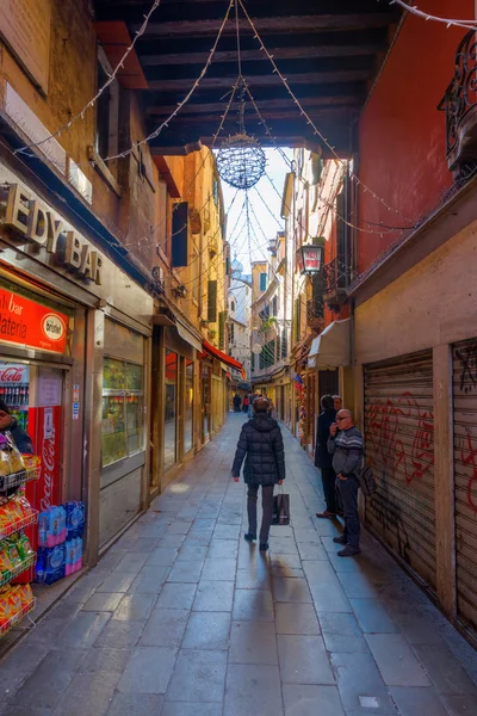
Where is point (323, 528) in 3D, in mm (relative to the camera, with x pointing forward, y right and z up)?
(7180, 1285, -2561)

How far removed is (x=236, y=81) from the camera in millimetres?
7680

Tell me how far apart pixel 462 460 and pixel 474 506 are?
40 centimetres

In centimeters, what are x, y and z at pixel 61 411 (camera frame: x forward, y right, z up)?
(543, -202, -60)

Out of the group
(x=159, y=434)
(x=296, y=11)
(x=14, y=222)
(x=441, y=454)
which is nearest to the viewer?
(x=14, y=222)

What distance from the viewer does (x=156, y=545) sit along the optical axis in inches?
246

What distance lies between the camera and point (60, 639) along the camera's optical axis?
3.86 meters

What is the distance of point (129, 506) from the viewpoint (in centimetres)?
724

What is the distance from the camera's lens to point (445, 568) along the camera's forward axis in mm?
4305

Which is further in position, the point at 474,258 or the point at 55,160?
the point at 55,160

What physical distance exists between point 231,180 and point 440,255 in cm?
293

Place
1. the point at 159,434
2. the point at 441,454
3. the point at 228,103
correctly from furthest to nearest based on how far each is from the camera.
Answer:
the point at 159,434
the point at 228,103
the point at 441,454

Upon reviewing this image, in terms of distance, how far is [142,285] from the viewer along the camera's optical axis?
27.4 feet

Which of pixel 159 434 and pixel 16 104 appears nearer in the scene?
pixel 16 104

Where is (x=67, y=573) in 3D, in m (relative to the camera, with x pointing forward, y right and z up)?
(5.01, -1.80, -2.26)

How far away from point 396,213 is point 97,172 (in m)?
4.04

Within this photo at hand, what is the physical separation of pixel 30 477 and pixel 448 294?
396cm

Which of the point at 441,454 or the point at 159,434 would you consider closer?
the point at 441,454

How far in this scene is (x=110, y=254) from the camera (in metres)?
6.48

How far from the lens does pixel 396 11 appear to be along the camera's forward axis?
6.44 m

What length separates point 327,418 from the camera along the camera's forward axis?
7707 millimetres

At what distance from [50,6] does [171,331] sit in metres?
6.83

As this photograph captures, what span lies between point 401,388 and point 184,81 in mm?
6032
